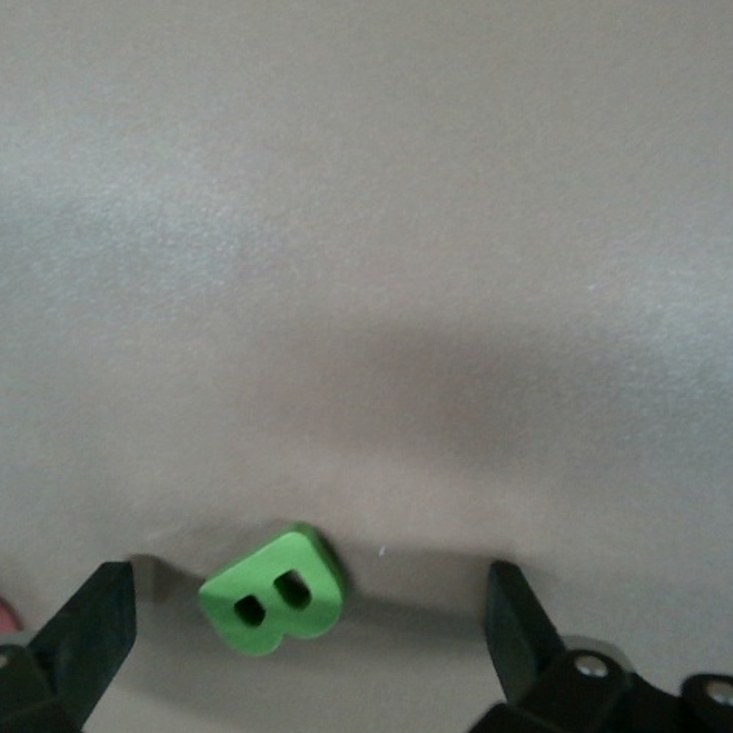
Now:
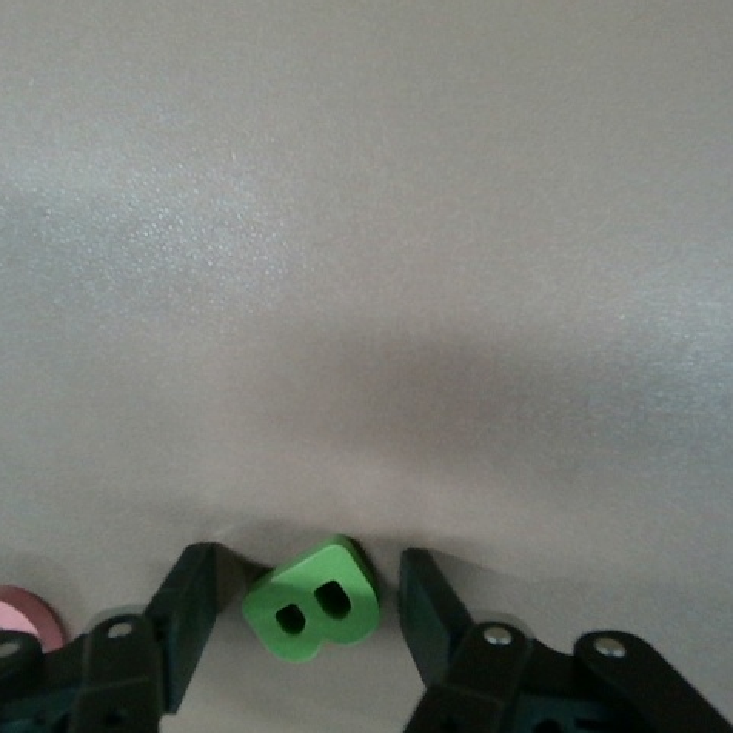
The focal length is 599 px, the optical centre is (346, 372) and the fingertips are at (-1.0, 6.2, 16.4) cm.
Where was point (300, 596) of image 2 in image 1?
[258, 587]
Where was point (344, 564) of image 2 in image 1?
[303, 552]
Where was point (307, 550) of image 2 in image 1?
[266, 538]
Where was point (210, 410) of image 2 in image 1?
[163, 394]
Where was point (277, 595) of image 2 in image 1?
[235, 585]
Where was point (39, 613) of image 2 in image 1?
out of view
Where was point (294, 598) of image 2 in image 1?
[253, 588]
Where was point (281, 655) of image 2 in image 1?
[240, 648]
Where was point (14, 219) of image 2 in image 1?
out of view
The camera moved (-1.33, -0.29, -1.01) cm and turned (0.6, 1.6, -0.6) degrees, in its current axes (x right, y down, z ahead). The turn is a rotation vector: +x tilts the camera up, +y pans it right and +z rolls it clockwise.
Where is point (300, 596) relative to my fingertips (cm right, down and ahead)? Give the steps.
Same point in image 1: (258, 587)
Lens distortion: small
Without the rotation = (258, 587) rotated by (-0.6, -1.6, 0.6) degrees = (238, 594)
Parallax in x = 238 - 300 = -62 px
Pixels from centre = 238 - 346 = -108 px
Depth = (focal length * move right - pixels from centre * move ahead) / parallax = (599 * (-1.33) - (-108) * (-1.01)) / (-62) = (-796.67 - 109.08) / (-62) = -905.75 / (-62) = 14.6 cm
Right of the camera = (x - centre x) * depth / focal length = (300 - 346) * 14.6 / 599 = -1.1 cm
Down from the camera = (y - centre y) * depth / focal length = (596 - 372) * 14.6 / 599 = 5.5 cm
Offset = (right, down, depth) - fingertips = (-1.1, 5.5, 14.6) - (-1.0, 6.2, 16.4) = (-0.1, -0.7, -1.8) cm
Between the fingers? yes
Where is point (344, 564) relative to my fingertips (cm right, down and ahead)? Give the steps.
Same point in image 1: (303, 552)
Lens distortion: small
Without the rotation = (303, 552) rotated by (-0.6, -1.6, 0.6) degrees = (284, 559)
Parallax in x = 284 - 344 = -60 px
Pixels from centre = 284 - 346 = -62 px
Depth = (focal length * move right - pixels from centre * move ahead) / parallax = (599 * (-1.33) - (-62) * (-1.01)) / (-60) = (-796.67 - 62.62) / (-60) = -859.29 / (-60) = 14.3 cm
Right of the camera = (x - centre x) * depth / focal length = (344 - 346) * 14.3 / 599 = 0.0 cm
Down from the camera = (y - centre y) * depth / focal length = (564 - 372) * 14.3 / 599 = 4.6 cm
Offset = (right, down, depth) - fingertips = (0.0, 4.6, 14.3) - (-1.0, 6.2, 16.4) = (1.0, -1.6, -2.1) cm
Between the fingers? maybe
